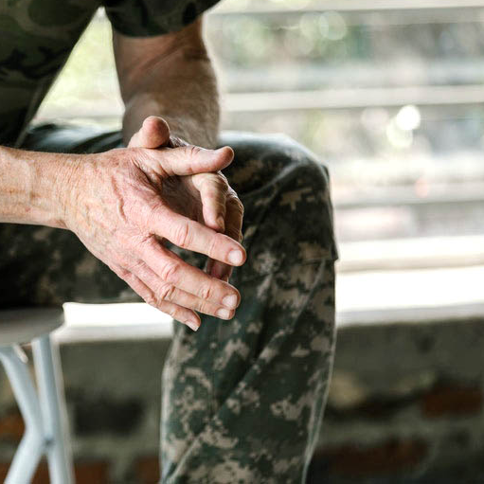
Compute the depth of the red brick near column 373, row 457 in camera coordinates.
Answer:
2.08 m
